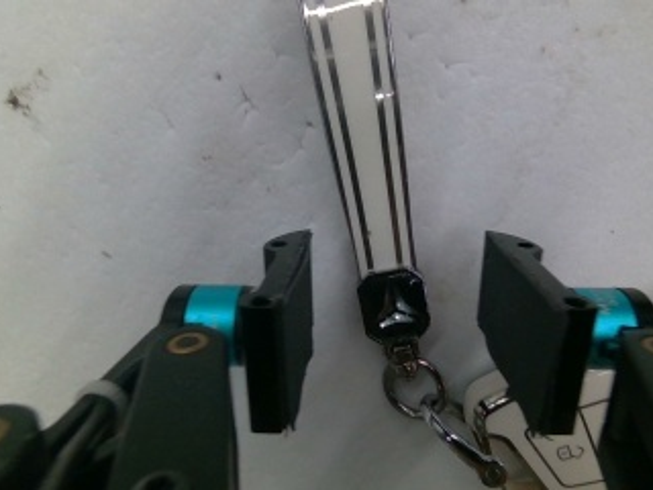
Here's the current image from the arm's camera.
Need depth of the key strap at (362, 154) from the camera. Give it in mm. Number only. 102
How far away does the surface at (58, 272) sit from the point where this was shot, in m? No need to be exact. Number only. 0.12
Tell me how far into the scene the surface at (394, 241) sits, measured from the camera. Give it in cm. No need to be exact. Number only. 11
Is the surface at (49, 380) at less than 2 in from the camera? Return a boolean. False
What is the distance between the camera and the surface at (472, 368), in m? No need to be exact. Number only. 0.11
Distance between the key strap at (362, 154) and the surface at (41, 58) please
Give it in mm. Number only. 82
